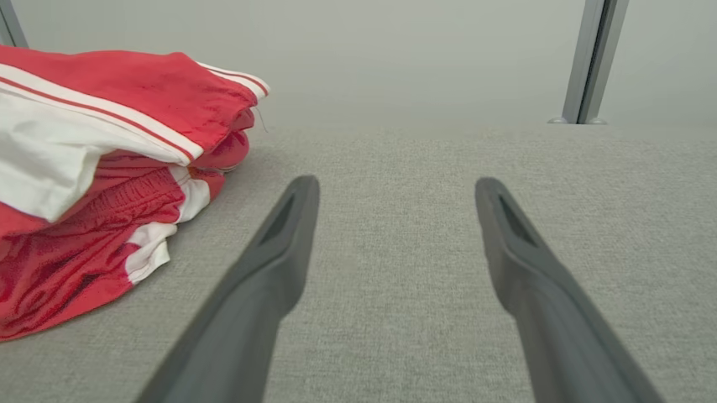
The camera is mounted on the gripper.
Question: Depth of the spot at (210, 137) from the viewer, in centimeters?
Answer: around 29.4 cm

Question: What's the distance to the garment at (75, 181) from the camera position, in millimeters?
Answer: around 229 mm

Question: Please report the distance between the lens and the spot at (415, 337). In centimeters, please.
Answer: around 21.9 cm

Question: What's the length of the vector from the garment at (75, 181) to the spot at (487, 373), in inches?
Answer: around 9.1 in

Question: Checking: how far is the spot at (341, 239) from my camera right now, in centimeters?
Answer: around 28.3 cm

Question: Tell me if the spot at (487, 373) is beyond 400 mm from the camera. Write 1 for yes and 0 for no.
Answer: 0

